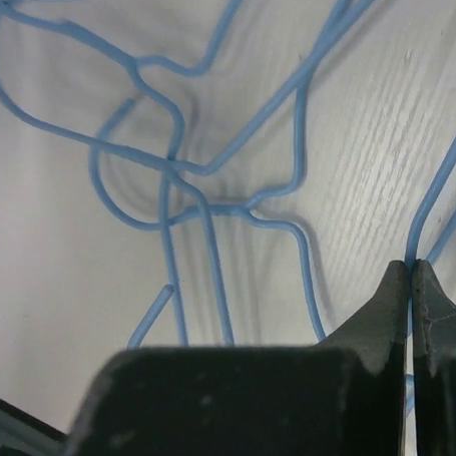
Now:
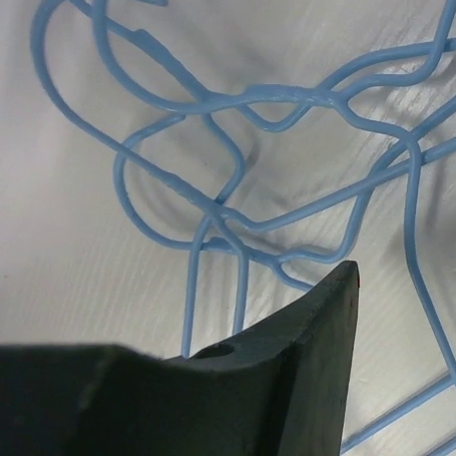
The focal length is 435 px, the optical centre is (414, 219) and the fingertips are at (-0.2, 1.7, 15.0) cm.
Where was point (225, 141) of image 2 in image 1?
[163, 102]
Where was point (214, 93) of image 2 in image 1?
[140, 59]
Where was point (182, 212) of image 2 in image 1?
[148, 195]
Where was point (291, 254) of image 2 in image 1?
[254, 197]
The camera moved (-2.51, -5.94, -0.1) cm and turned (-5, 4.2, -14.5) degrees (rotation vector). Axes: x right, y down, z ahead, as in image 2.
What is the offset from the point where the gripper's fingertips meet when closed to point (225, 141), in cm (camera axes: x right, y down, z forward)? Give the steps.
Match in image 1: (163, 102)
Lens distortion: small
Corrected for the turn = (163, 102) rotated by (5, -4.2, 14.5) degrees = (155, -15)
Shift in y = -15 − 141 = -156 px
Pixels from centre = -15 − 219 = -234 px
Depth = (focal length × move down − pixels from centre × move ahead) ÷ shift = (435 × (-5.94) − (-234) × (-0.1)) ÷ (-156) = (-2583.9 − 23.4) ÷ (-156) = -2607.3 ÷ (-156) = 16.7 cm
Right of the camera = (x − centre x) × depth ÷ focal length = (225 − 414) × 16.7 ÷ 435 = -7.3 cm
Down from the camera = (y − centre y) × depth ÷ focal length = (141 − 219) × 16.7 ÷ 435 = -3.0 cm
From the fingertips = (right, down, depth) − fingertips = (-7.3, -3.0, 16.7) − (-0.2, 1.7, 15.0) = (-7.1, -4.7, 1.7) cm
If I closed now, would that point be between the fingertips? no
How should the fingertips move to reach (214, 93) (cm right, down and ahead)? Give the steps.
Match in image 1: (140, 59)
Lens distortion: small
Corrected for the turn = (140, 59) rotated by (5, -4.2, 14.5) degrees = (139, -70)
Shift in y = -70 − 93 = -163 px
Pixels from centre = -70 − 219 = -289 px
Depth = (focal length × move down − pixels from centre × move ahead) ÷ shift = (435 × (-5.94) − (-289) × (-0.1)) ÷ (-163) = (-2583.9 − 28.9) ÷ (-163) = -2612.8 ÷ (-163) = 16.0 cm
Right of the camera = (x − centre x) × depth ÷ focal length = (214 − 414) × 16.0 ÷ 435 = -7.4 cm
Down from the camera = (y − centre y) × depth ÷ focal length = (93 − 219) × 16.0 ÷ 435 = -4.6 cm
From the fingertips = (right, down, depth) − fingertips = (-7.4, -4.6, 16.0) − (-0.2, 1.7, 15.0) = (-7.2, -6.3, 1.0) cm
If I closed now, would that point be between the fingertips? no
